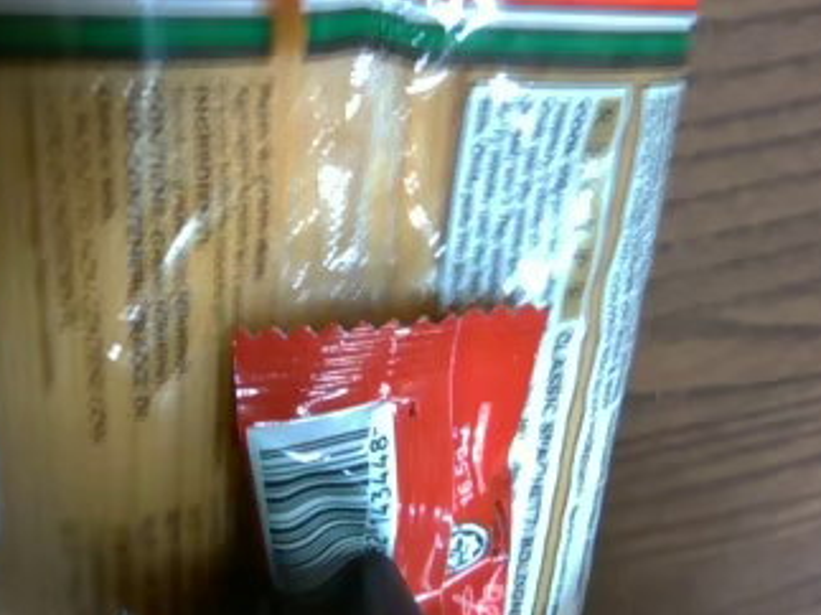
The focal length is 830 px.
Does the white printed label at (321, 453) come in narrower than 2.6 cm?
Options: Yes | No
Yes
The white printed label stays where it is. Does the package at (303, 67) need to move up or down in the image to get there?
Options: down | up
down
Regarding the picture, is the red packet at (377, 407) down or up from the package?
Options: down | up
down
